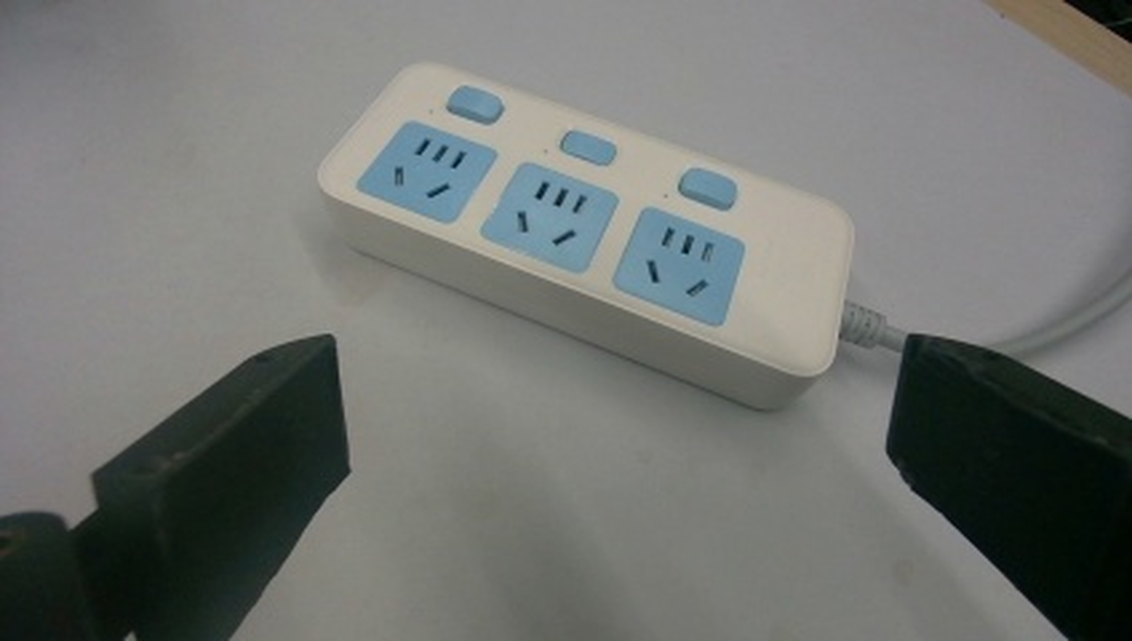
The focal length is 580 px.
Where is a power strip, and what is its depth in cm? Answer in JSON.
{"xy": [588, 228], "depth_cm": 17.6}
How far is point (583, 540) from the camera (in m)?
0.160
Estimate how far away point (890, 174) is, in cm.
24.1
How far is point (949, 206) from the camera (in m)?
0.235
